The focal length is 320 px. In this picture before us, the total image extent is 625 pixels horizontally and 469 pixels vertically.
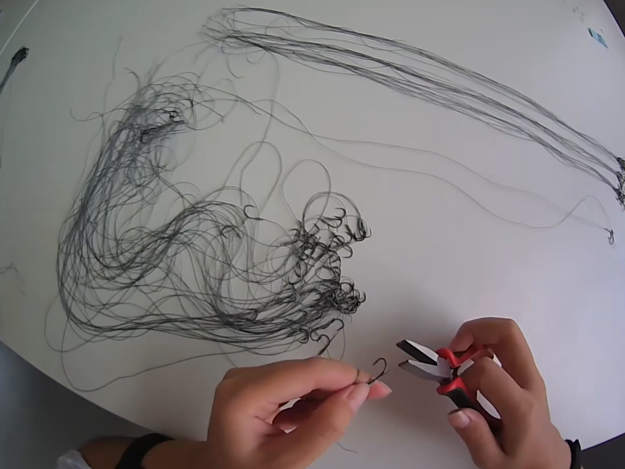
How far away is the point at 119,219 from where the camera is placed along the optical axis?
223 millimetres

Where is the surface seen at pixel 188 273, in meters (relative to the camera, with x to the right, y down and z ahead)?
(-0.091, 0.029, 0.218)

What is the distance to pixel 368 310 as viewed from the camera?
0.707 feet

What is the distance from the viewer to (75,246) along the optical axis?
21.8cm

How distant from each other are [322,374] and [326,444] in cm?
3.4

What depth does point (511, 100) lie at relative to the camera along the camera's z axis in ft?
0.811

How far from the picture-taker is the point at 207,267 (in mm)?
219

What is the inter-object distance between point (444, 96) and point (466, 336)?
7.92 inches

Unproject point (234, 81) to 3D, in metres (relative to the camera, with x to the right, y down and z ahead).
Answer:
(-0.067, -0.132, 0.243)

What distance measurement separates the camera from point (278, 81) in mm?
242

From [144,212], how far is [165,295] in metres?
0.067

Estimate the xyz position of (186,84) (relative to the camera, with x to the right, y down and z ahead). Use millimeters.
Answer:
(-111, -133, 242)

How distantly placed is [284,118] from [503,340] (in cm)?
22.3

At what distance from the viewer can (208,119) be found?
0.235 meters

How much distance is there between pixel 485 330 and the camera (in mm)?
164

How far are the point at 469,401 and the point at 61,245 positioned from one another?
0.336 meters

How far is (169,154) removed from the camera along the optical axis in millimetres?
230

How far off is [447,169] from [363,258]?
10.0 cm
